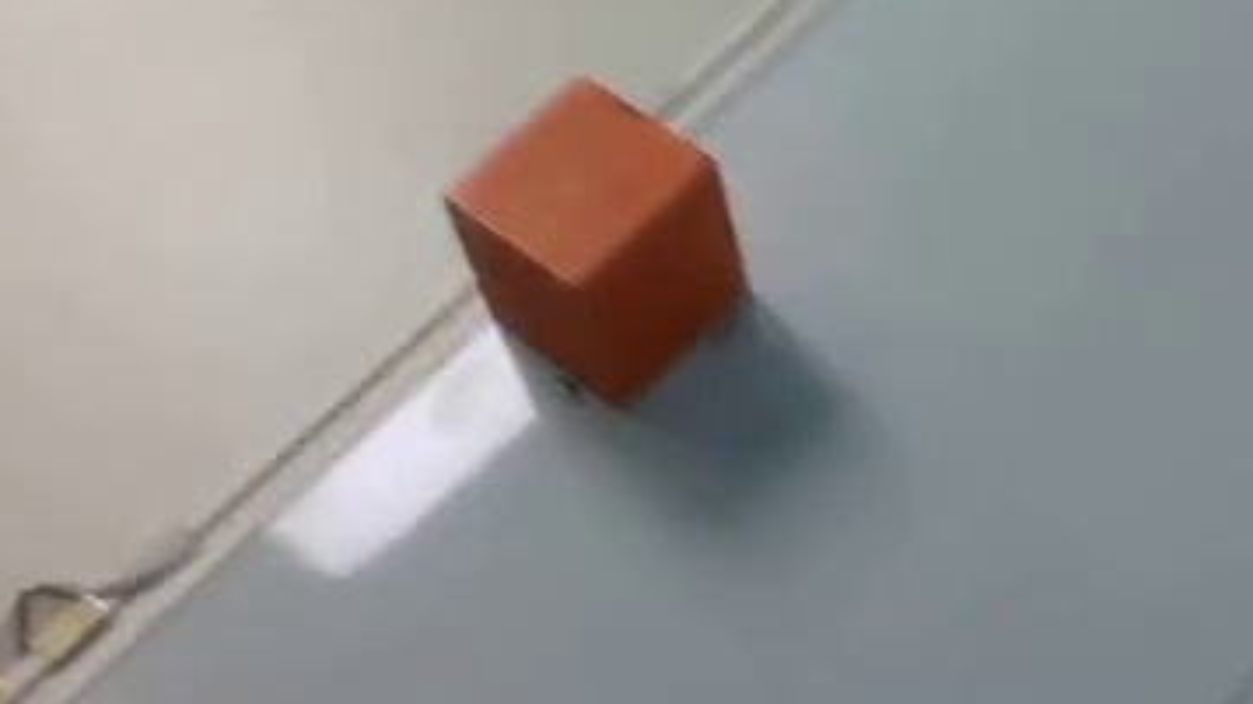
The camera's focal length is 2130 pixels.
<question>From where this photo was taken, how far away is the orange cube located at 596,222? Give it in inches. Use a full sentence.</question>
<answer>The distance from the camera to the orange cube located at 596,222 is 20.0 in.</answer>
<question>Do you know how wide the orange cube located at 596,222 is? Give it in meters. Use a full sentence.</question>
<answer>To grasp the orange cube located at 596,222, the gripper must open about 0.069 m.</answer>
